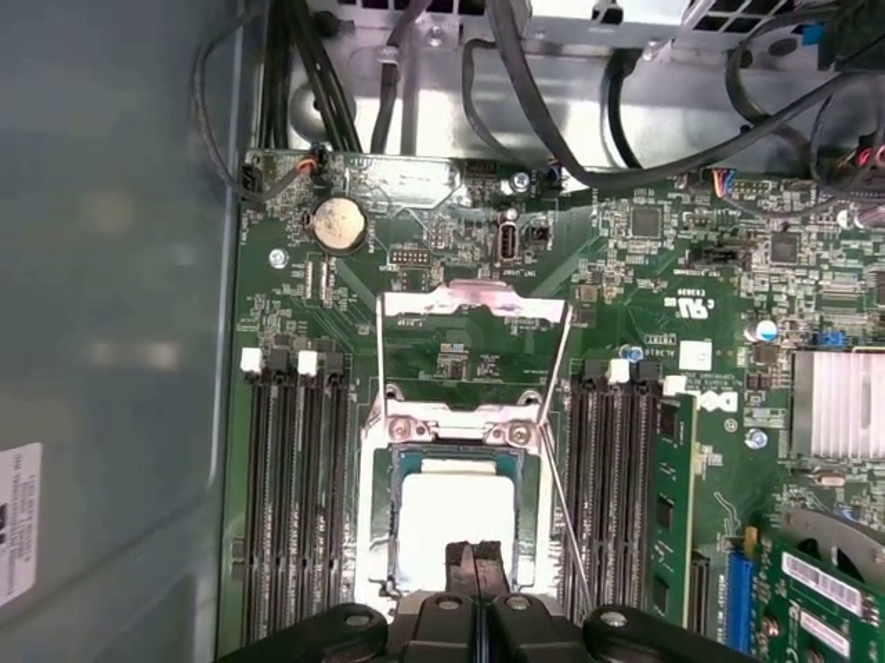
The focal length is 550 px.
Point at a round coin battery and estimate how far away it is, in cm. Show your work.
Position in the image: (336, 223)
Opposite edges: (319, 201), (357, 247)
Size in pixels = √((357 − 319)² + (247 − 201)²) = 60 px
Physical size ≈ 2.3 cm
Depth = focal length × physical size / size in pixels = 550 × 2.3 / 60 = 21.1 cm
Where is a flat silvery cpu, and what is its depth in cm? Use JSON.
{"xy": [455, 520], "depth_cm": 20.6}
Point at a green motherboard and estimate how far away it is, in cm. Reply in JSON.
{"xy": [430, 207], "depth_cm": 21.8}
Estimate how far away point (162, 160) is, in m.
0.160
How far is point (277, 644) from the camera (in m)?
0.090
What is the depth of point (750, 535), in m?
0.211
